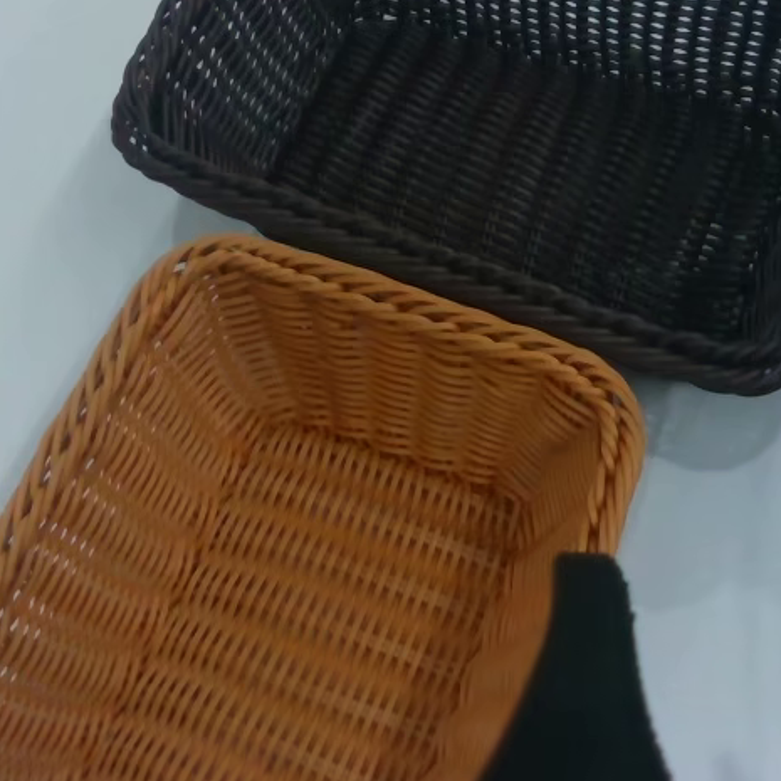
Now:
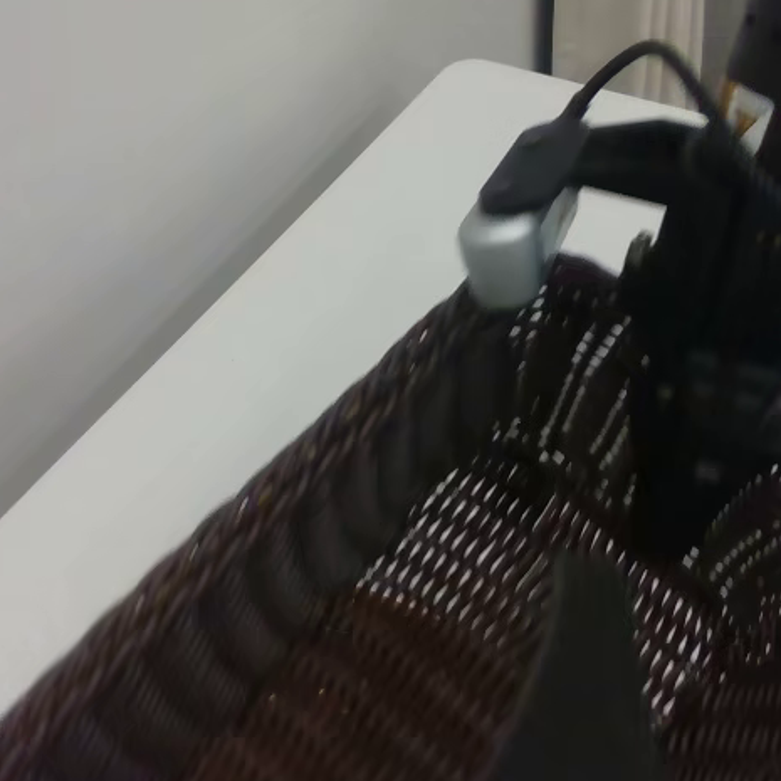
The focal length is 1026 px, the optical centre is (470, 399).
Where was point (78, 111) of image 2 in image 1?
out of view
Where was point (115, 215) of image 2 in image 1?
out of view
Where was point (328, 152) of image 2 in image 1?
out of view
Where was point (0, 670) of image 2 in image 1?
out of view
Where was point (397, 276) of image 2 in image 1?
out of view
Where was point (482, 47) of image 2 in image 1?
out of view
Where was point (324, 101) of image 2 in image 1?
out of view
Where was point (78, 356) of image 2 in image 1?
out of view
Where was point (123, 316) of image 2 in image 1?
out of view
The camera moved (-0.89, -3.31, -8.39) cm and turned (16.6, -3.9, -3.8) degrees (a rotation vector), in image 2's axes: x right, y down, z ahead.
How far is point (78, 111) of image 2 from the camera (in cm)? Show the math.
Match in image 1: out of view, so can't triangulate
Depth ≈ 67.5 cm
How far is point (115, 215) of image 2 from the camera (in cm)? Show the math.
Match in image 1: out of view, so can't triangulate
Depth ≈ 74.0 cm
